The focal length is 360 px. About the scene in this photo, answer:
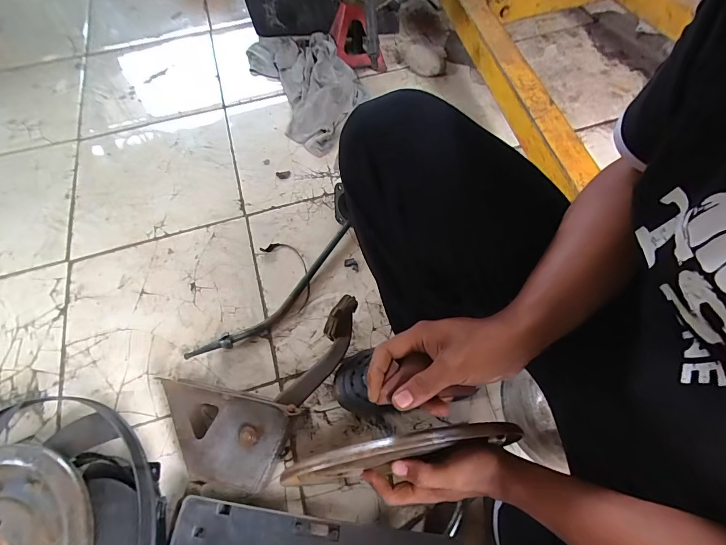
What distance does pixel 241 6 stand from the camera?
3.731 ft

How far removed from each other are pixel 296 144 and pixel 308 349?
0.55 metres

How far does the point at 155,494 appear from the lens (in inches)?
20.86

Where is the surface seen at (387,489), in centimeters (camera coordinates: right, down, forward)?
(2.7, 23.4, 39.1)

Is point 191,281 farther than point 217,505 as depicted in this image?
Yes

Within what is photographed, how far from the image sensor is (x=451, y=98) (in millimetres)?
993

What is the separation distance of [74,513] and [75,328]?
14.58 inches

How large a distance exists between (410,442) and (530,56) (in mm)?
1054

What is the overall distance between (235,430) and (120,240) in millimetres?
524

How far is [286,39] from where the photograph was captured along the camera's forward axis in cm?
107.3

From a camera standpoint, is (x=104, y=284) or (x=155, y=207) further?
(x=155, y=207)

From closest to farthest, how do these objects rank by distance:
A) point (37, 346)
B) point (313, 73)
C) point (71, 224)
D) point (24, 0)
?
1. point (37, 346)
2. point (71, 224)
3. point (313, 73)
4. point (24, 0)

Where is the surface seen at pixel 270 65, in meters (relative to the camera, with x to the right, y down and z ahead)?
(-0.267, -0.597, 1.047)

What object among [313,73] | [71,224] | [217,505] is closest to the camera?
[217,505]

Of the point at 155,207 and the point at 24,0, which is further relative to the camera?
the point at 24,0

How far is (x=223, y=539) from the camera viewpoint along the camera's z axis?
1.721ft

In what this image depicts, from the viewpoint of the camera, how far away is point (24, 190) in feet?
2.76

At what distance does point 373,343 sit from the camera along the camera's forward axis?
2.283 ft

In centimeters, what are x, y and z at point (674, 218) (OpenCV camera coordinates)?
(23.2, -4.0, 26.9)

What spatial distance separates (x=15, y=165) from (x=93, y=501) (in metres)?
0.83

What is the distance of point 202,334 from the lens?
72.2cm

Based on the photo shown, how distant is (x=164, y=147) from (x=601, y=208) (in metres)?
0.96

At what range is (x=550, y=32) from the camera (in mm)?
976
